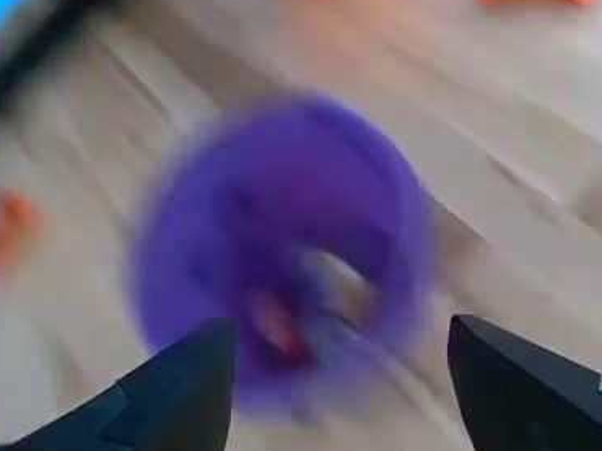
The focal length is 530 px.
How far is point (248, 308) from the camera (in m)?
0.345
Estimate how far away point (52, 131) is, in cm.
50.9
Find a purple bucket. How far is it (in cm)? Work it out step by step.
Position in the image: (293, 186)
Edge pixels: (169, 177), (411, 334)
Apparent size = sqrt((411 - 169)^2 + (334 - 177)^2) = 288 px
Real size: about 16.6 cm
Distance from the camera = focal length * real size / apparent size = 530 * 16.6 / 288 = 30.5 cm
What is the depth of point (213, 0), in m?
0.484
